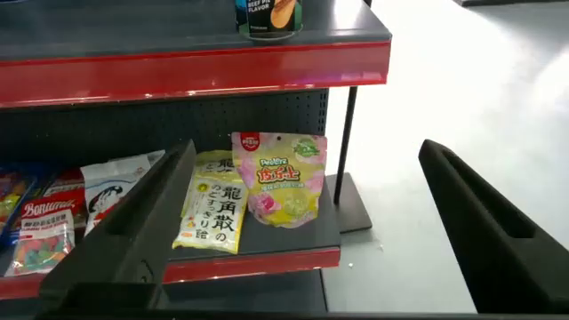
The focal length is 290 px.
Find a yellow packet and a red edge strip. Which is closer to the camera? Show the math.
Yellow packet: pixel (279, 159), depth ≈ 53.1 cm
Red edge strip: pixel (174, 75), depth ≈ 26.1 cm
Compare the depths: 26.1 < 53.1
Closer: red edge strip
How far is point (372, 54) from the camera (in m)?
0.272
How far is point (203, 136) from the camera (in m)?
0.736
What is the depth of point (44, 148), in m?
0.717
